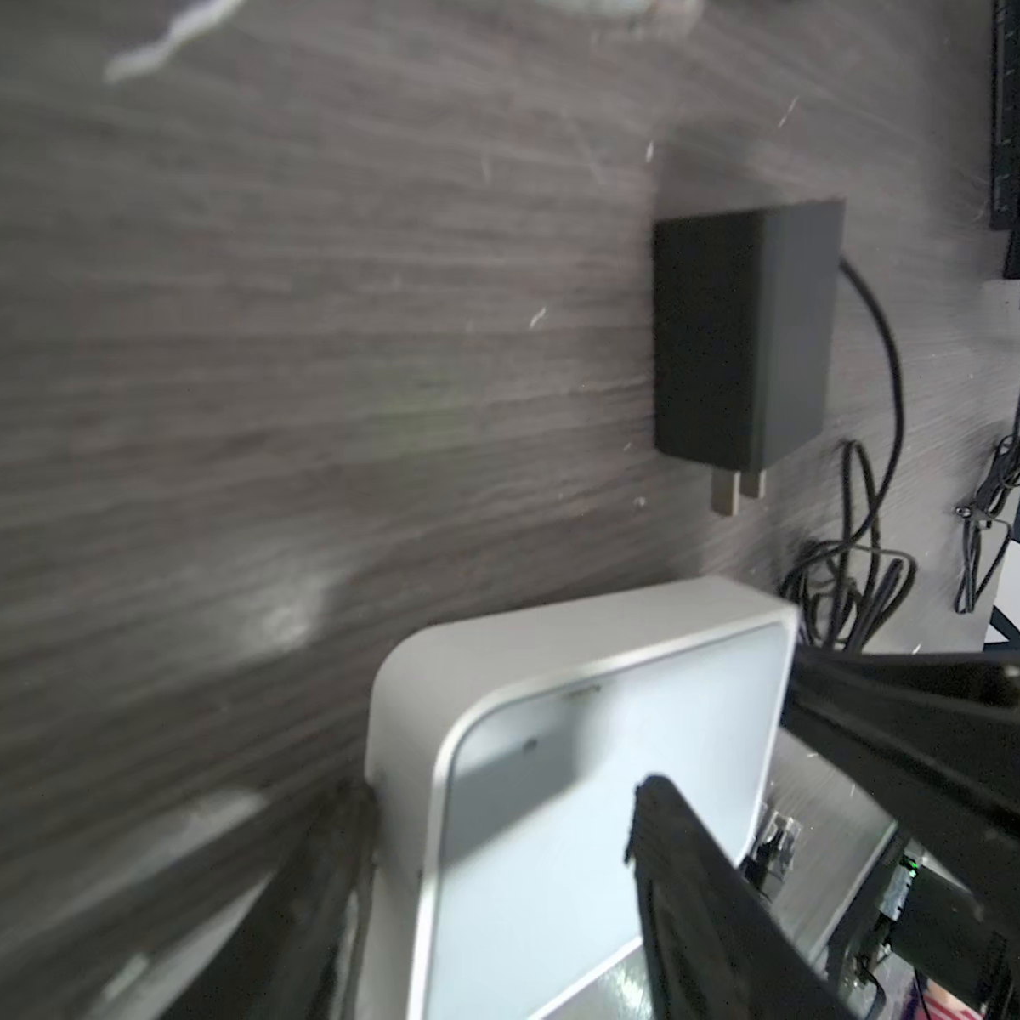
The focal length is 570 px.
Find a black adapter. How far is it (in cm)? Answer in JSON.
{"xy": [745, 278], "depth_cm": 10.7}
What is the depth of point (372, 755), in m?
0.095
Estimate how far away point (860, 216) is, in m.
0.186
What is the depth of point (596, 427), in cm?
12.3
